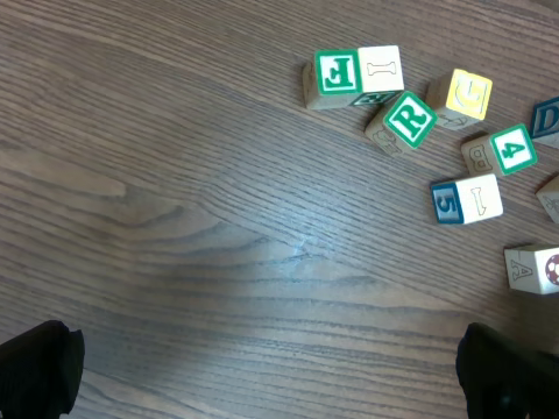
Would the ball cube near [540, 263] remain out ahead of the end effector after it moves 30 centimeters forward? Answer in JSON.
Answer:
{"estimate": false}
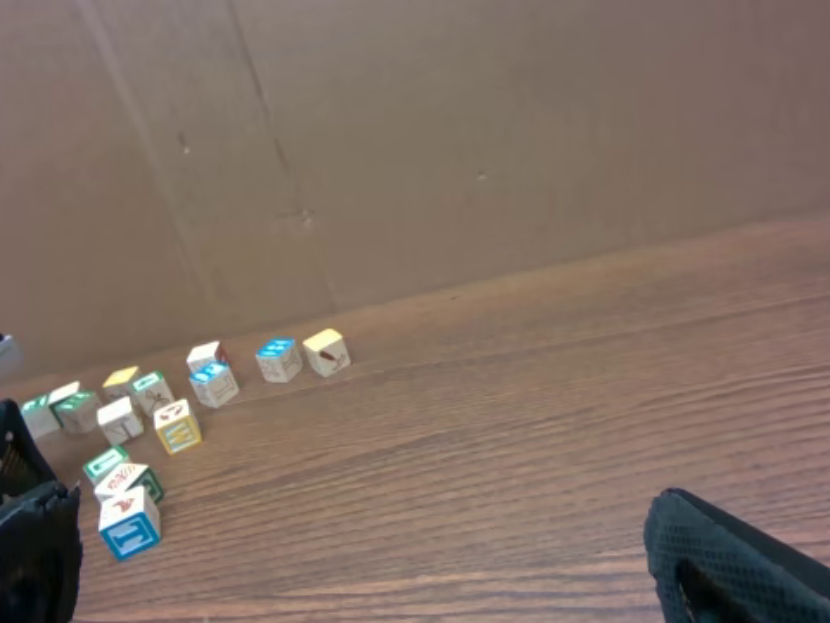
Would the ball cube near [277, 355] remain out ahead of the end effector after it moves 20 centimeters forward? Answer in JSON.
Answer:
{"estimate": true}
